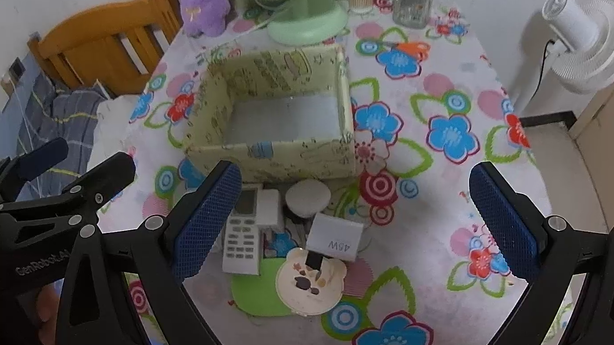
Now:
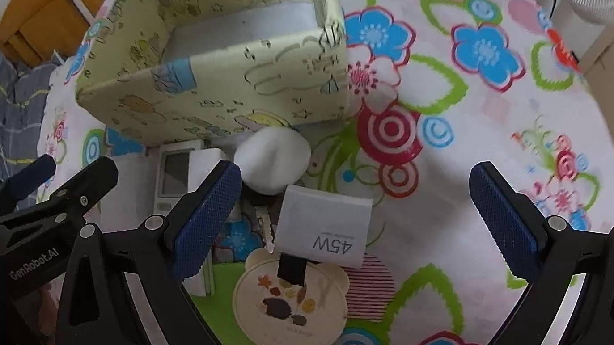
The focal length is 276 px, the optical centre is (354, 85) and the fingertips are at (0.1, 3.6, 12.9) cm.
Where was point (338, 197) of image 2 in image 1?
[344, 221]
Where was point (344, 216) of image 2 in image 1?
[346, 231]
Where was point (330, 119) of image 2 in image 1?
[343, 177]
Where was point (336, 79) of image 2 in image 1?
[347, 157]
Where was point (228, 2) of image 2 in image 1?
[278, 91]
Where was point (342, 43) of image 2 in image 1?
[352, 141]
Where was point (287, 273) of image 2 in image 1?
[311, 262]
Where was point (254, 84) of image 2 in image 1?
[305, 158]
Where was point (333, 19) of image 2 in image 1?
[347, 131]
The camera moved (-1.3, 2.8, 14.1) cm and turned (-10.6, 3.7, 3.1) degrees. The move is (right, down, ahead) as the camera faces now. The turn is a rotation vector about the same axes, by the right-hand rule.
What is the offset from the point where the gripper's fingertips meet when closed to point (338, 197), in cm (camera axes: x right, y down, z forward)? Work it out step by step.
In image 1: (344, 221)
Lens distortion: too large to triangulate
Depth by eye ≈ 16.0 cm
Right of the camera ≈ -1.0 cm
Down from the camera ≈ 6.9 cm
From the fingertips = (right, down, depth) − fingertips = (-1.0, 6.9, 16.0) − (0.1, 3.6, 12.9) = (-1.1, 3.3, 3.1) cm
Would closing now pinch that exact spot? no
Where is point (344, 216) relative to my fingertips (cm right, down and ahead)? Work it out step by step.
In image 1: (346, 231)
Lens distortion: too large to triangulate
Depth by eye ≈ 15.3 cm
Right of the camera ≈ -0.6 cm
Down from the camera ≈ 7.9 cm
From the fingertips = (right, down, depth) − fingertips = (-0.6, 7.9, 15.3) − (0.1, 3.6, 12.9) = (-0.7, 4.3, 2.4) cm
Would closing now pinch that exact spot? no
